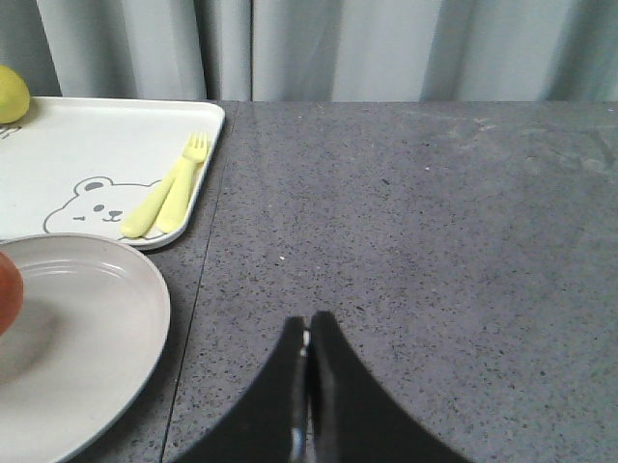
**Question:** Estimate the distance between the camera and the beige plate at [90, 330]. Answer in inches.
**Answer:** Looks like 13.4 inches.

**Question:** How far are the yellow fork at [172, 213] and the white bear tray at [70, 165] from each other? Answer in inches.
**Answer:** ~6.1 inches

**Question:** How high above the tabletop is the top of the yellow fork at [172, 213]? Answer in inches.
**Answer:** It reaches 0.6 inches.

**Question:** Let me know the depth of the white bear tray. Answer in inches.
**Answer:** Roughly 19.8 inches from the viewpoint.

